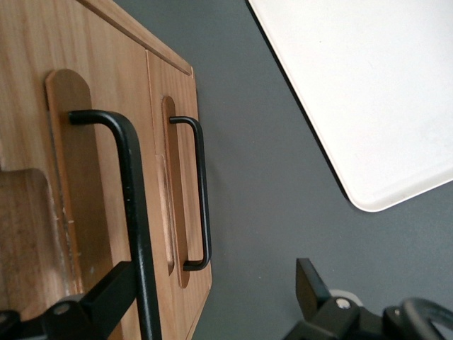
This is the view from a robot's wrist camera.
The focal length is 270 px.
What's the lateral misalignment of the handle located at [191, 265] relative to the jaws in cm? Round it. Tell me briefly. -> 3 centimeters to the left, more or less.
If the gripper moves 6.9 centimeters in the direction it points, is it still short of the handle located at [191, 265], or not? -> Yes
My camera shows the handle located at [191, 265]; should I move up or down in this frame to point straight at it? Tell me briefly. -> Shift down.
